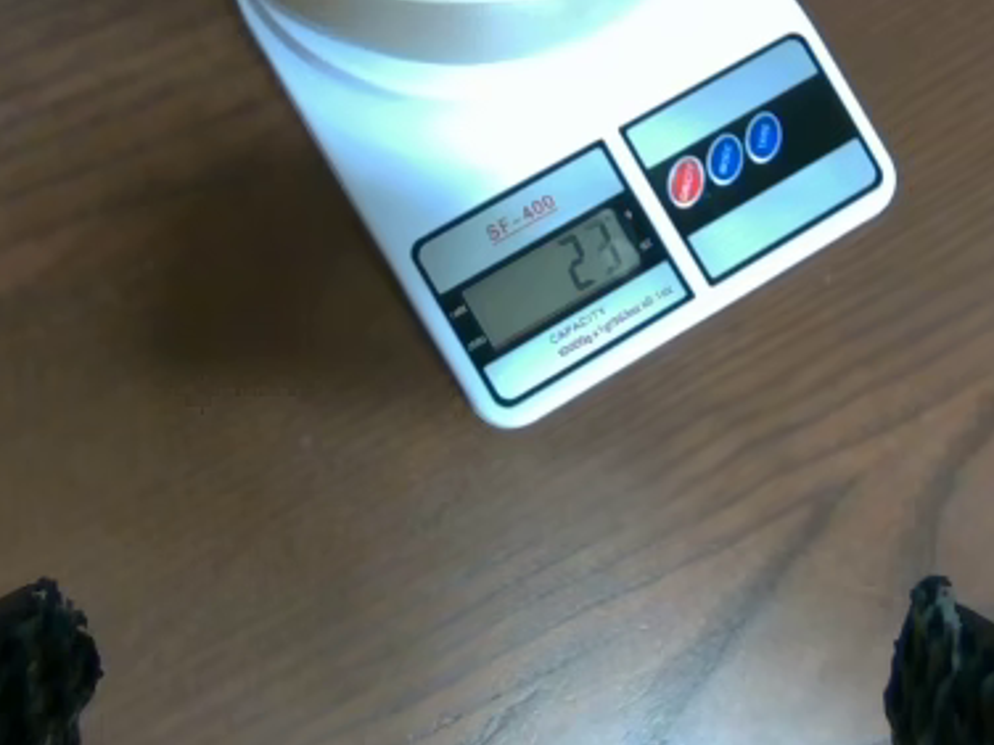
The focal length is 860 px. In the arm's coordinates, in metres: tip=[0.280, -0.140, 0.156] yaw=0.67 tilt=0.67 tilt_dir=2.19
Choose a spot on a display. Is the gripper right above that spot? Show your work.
Display: at (582, 262)
Spot straight below the gripper: (470, 575)
Gap right in the image ≈ 0.031 m
Gap up in the image ≈ 0.091 m
Image right, in the arm's axes = (cos(yaw), sin(yaw)) = (cos(0.67), sin(0.67)) = (0.784, 0.621)
Image up, in the arm's axes = (-sin(yaw), cos(yaw)) = (-0.621, 0.784)
Move = gap right × image right + gap up × image up = 0.031 × (0.784, 0.621) + 0.091 × (-0.621, 0.784) = (-0.032, 0.091) m
Target = tip + move = (0.280, -0.140) + (-0.032, 0.091) = (0.248, -0.049) m
Distance to move = √((-0.032)² + 0.091²) = 0.096 m
Lined up (within 0.02 m)? 0.096 ≥ 0.02, so no
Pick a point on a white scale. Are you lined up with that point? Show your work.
White scale: at (593, 183)
Spot straight below the gripper: (470, 575)
Gap right in the image ≈ 0.034 m
Gap up in the image ≈ 0.115 m
Image right, in the arm's axes = (cos(yaw), sin(yaw)) = (cos(0.67), sin(0.67)) = (0.784, 0.621)
Image up, in the arm's axes = (-sin(yaw), cos(yaw)) = (-0.621, 0.784)
Move = gap right × image right + gap up × image up = 0.034 × (0.784, 0.621) + 0.115 × (-0.621, 0.784) = (-0.045, 0.111) m
Target = tip + move = (0.280, -0.140) + (-0.045, 0.111) = (0.235, -0.029) m
Distance to move = √((-0.045)² + 0.111²) = 0.120 m
Lined up (within 0.02 m)? 0.120 ≥ 0.02, so no
